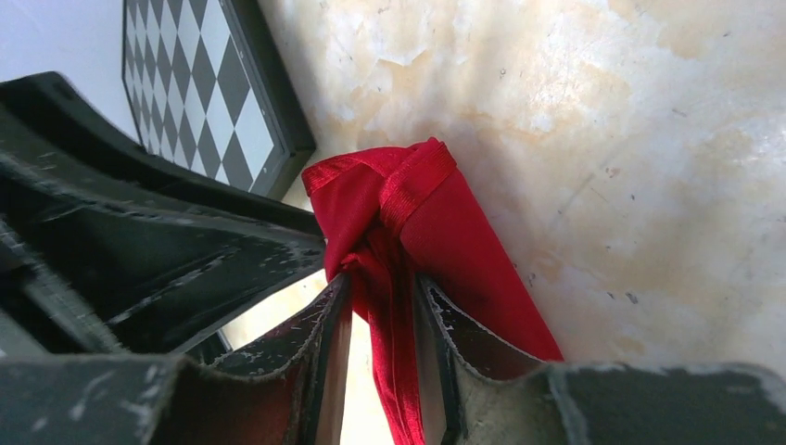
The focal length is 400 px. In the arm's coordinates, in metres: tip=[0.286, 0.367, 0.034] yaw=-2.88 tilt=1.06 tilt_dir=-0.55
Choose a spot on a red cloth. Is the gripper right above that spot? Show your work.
Red cloth: at (397, 209)
Where the gripper would land: (382, 280)
Error right in the picture ≈ 0.017 m
Error up in the picture ≈ 0.030 m
Picture right, in the arm's axes = (cos(yaw), sin(yaw)) = (cos(-2.88), sin(-2.88)) = (-0.966, -0.259)
Picture up, in the arm's axes = (-sin(yaw), cos(yaw)) = (0.259, -0.966)
Move = error right * picture right + error up * picture up = 0.017 * (-0.966, -0.259) + 0.030 * (0.259, -0.966) = (-0.009, -0.033) m
Goal = tip + move = (0.286, 0.367) + (-0.009, -0.033) = (0.277, 0.334) m
Distance to move = sqrt((-0.009)^2 + (-0.033)^2) = 0.034 m
Lined up (within 0.02 m)? 0.034 >= 0.02, so no
